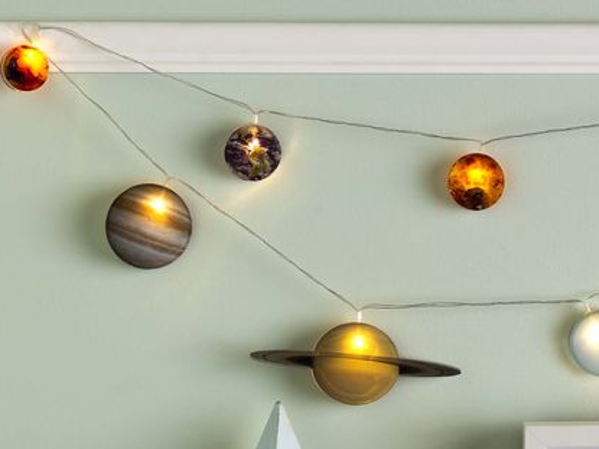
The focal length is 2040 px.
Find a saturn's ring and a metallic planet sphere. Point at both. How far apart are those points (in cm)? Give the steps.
Saturn's ring: pixel (396, 361), depth ≈ 173.9 cm
Metallic planet sphere: pixel (355, 363), depth ≈ 175.9 cm
Gap in the image plane ≈ 3.6 cm
Depth gap = 175.9 − 173.9 = 2.0 cm
Distance = √(gap in the image plane² + depth gap²) = √(3.6² + 2.0²) = 4.1 cm
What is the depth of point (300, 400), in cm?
179.9
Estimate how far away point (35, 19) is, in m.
1.807
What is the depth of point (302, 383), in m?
1.801
